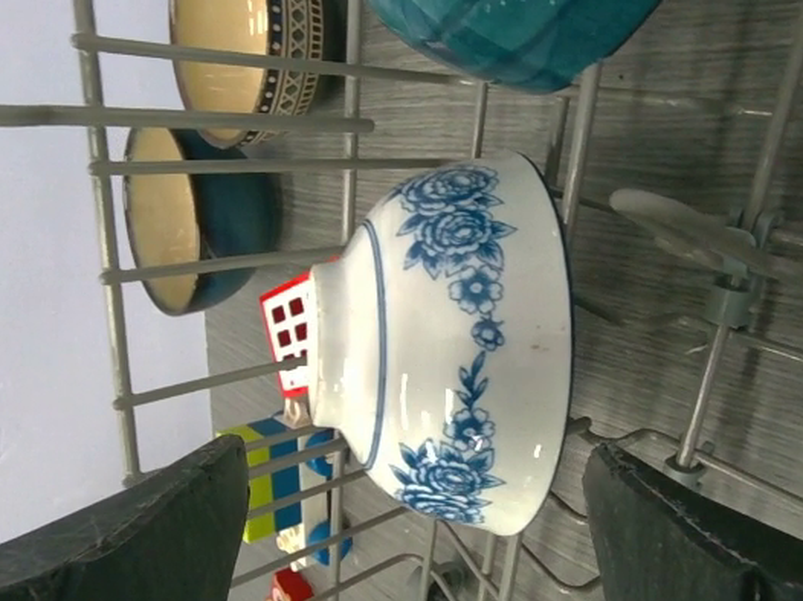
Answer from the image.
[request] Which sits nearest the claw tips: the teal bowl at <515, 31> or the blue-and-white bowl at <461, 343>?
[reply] blue-and-white bowl
